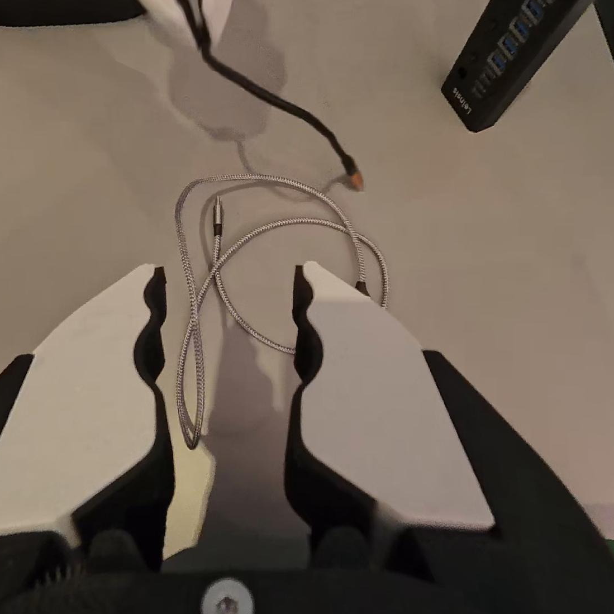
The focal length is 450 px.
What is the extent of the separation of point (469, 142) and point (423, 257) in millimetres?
107

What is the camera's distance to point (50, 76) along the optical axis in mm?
346

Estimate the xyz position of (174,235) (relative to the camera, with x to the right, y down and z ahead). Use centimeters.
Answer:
(-10.1, -5.4, 32.4)

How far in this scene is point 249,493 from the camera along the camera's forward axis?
0.286m

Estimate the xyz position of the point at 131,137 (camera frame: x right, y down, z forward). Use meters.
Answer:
(-0.144, -0.137, 0.340)

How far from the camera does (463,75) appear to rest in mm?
356

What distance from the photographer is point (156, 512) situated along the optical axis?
7.4 centimetres

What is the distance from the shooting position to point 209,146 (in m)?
0.347

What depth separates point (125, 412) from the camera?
7.6cm

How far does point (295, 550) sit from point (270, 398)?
0.091 metres

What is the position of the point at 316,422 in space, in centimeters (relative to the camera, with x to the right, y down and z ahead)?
(0.1, 2.0, 8.0)

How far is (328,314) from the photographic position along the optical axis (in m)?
0.108

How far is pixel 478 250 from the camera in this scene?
0.351 m

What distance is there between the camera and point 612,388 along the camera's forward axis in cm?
33.6
